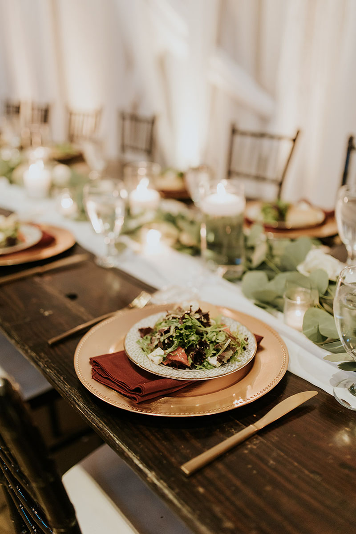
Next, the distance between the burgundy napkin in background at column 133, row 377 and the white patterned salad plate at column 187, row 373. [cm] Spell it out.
eight centimetres
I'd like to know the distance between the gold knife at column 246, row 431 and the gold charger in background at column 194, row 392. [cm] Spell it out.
eleven centimetres
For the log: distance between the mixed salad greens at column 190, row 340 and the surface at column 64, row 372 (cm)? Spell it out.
twenty-two centimetres
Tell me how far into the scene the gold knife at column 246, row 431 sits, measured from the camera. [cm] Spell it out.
one hundred one centimetres
